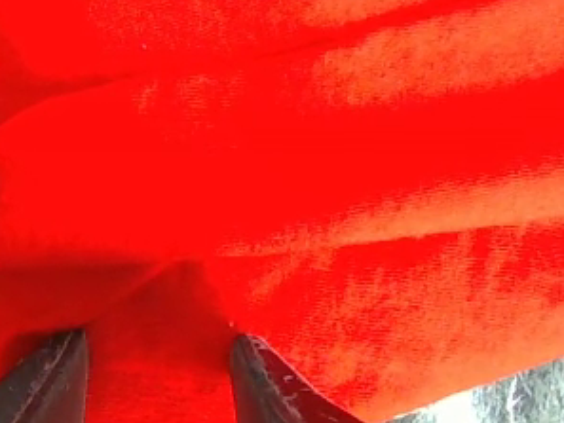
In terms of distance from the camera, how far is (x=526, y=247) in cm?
18.5

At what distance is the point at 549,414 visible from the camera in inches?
8.61

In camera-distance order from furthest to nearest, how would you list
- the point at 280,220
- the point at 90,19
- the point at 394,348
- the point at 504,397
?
1. the point at 504,397
2. the point at 394,348
3. the point at 280,220
4. the point at 90,19

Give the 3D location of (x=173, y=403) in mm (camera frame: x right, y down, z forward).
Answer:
(-24, 42, 159)

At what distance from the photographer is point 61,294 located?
14.2cm

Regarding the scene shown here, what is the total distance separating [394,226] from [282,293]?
28 mm

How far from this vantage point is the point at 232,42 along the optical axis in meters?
0.140

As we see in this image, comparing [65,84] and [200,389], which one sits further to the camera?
[200,389]

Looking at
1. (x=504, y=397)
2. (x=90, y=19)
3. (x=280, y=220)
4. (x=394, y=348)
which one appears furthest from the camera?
(x=504, y=397)

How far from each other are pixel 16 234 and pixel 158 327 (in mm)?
40

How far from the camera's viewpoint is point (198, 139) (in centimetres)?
14.3

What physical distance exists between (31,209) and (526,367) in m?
0.130

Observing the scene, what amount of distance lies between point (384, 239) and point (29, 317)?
0.252ft

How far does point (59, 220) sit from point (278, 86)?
49 millimetres

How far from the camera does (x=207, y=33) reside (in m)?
0.137

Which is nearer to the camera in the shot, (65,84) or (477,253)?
(65,84)

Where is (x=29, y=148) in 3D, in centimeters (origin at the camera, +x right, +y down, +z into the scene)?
(-4.5, -1.1, 12.9)

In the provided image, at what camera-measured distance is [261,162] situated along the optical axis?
149 millimetres

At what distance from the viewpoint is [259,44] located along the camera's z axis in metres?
0.143

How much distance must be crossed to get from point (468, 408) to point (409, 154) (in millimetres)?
82

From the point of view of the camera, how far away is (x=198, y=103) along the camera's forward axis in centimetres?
14.0

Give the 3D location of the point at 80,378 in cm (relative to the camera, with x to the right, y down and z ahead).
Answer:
(-3.9, 3.2, 13.8)
